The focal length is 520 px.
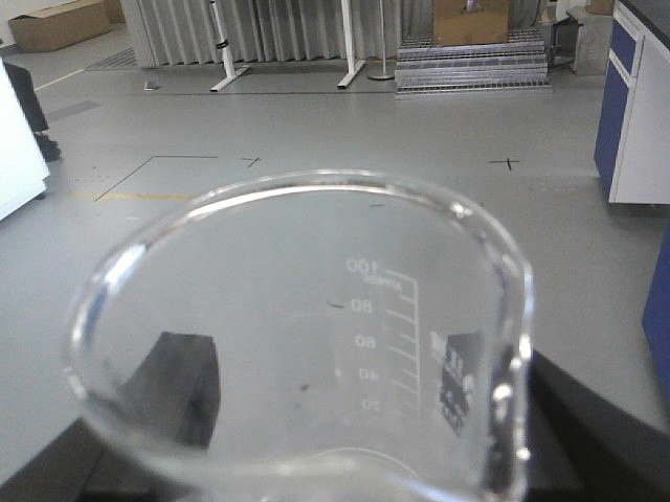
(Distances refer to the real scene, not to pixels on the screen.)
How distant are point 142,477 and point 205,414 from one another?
3.0 centimetres

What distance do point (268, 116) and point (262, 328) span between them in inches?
133.85

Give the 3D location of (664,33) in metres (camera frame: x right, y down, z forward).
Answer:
(0.827, -0.502, 1.296)

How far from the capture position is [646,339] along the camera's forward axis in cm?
145.2

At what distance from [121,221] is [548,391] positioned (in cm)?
251.1

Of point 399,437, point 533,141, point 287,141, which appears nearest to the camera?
point 399,437

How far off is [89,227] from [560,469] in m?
2.553

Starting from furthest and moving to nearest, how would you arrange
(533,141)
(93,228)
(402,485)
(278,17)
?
1. (278,17)
2. (533,141)
3. (93,228)
4. (402,485)

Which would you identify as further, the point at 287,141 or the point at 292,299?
the point at 287,141

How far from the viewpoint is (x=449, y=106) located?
323.6 cm

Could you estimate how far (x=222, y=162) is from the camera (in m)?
2.851

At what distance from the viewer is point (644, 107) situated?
172.3 cm

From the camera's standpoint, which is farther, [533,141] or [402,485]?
[533,141]

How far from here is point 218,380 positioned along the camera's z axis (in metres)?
0.128

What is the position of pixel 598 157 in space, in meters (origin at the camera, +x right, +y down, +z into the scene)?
(1.088, -0.316, 2.135)

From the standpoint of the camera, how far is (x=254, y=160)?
2830 millimetres

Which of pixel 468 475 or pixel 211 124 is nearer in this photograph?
pixel 468 475

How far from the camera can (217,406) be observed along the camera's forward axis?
120 mm

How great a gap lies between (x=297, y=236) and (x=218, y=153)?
2.942 metres

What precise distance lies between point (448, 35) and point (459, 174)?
1.590 metres

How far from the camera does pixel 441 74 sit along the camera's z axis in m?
3.481

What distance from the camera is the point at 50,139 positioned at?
3.506 meters

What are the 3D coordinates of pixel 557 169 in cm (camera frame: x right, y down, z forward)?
(102.2, -29.4, 236.6)
